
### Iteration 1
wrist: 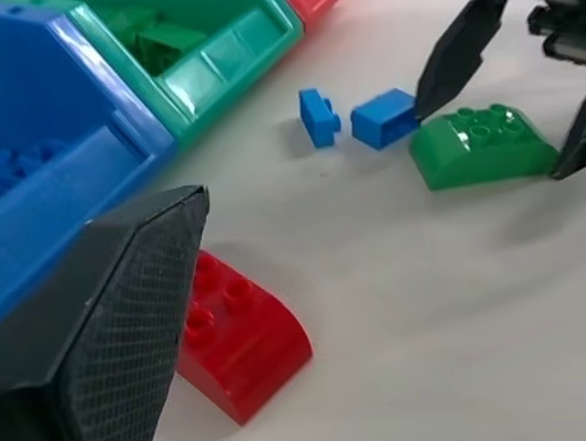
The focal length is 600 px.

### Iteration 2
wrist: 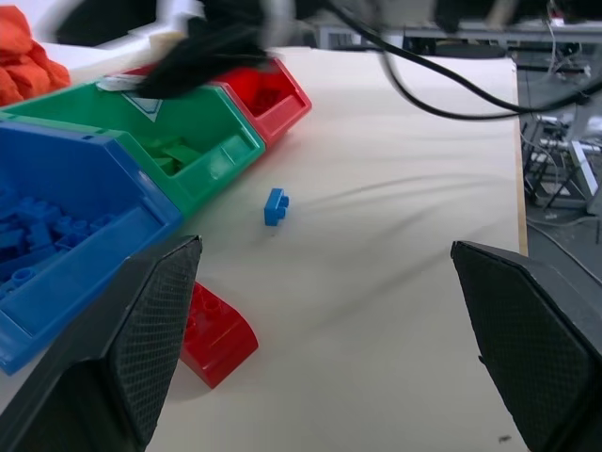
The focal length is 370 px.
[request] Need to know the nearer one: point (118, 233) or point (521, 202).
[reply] Point (118, 233)
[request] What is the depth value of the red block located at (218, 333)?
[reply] 16.5 centimeters
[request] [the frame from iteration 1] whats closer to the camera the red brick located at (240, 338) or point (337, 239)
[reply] The red brick located at (240, 338)
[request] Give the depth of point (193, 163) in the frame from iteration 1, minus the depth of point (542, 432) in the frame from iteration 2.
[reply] 20.5 centimeters
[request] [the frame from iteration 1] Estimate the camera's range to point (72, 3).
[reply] 21.1 centimeters
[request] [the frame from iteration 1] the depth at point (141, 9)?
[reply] 32.9 centimeters
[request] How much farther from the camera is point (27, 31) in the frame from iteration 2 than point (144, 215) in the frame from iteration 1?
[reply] 38.3 centimeters
